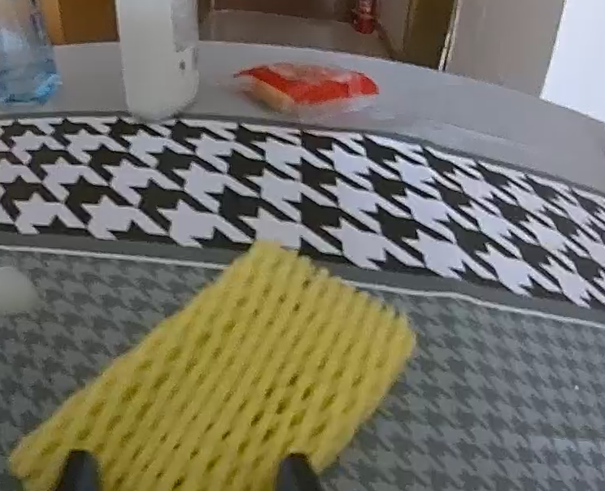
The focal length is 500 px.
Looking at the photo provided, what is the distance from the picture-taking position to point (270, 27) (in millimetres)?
3148

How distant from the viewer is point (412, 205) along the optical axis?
241mm

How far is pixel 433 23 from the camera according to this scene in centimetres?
244.5

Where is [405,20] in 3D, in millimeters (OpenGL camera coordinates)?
(626, 1264, -2567)

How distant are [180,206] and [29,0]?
19.0cm

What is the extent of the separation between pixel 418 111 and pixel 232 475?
0.286 metres

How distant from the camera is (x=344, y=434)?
0.131 meters

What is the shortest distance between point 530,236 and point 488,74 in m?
1.483

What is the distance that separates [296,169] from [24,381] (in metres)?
0.164

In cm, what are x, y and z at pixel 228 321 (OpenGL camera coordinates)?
(-2.3, -2.3, -15.0)

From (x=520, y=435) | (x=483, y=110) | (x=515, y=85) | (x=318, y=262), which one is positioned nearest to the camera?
(x=520, y=435)

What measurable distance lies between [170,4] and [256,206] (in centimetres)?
12.4

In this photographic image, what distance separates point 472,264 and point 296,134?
0.406 ft

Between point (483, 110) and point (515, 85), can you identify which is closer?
point (483, 110)

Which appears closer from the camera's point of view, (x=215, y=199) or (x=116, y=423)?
(x=116, y=423)

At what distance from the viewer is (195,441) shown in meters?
0.120

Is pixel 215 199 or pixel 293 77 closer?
pixel 215 199

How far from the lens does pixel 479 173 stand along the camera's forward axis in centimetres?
28.3

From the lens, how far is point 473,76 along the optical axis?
163.4 centimetres

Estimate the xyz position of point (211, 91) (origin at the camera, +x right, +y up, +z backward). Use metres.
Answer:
(-0.056, 0.104, -0.318)

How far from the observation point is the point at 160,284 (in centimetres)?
17.7

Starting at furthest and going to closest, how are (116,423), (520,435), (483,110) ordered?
(483,110)
(520,435)
(116,423)

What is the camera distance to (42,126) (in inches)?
10.61
